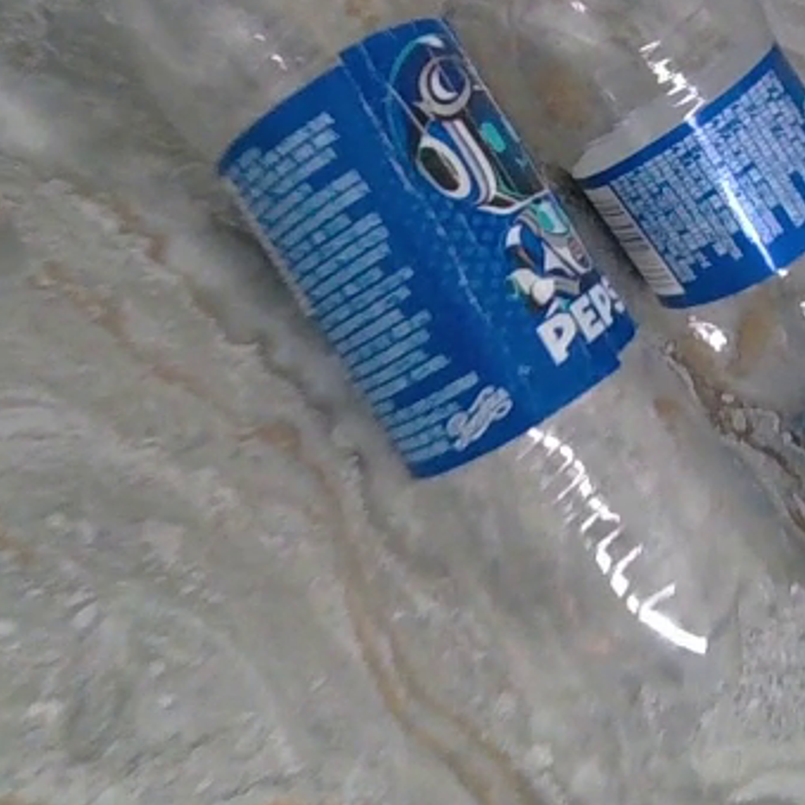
Suppose the picture is spun 180°: on which side of the blue Pepsi label near (397, 203) does the bottle near (673, 108) land, left or right?
left
If you subtract the horizontal image position of the blue Pepsi label near (397, 203) from that of the bottle near (673, 108), measured from the left edge, is the result positive?
yes
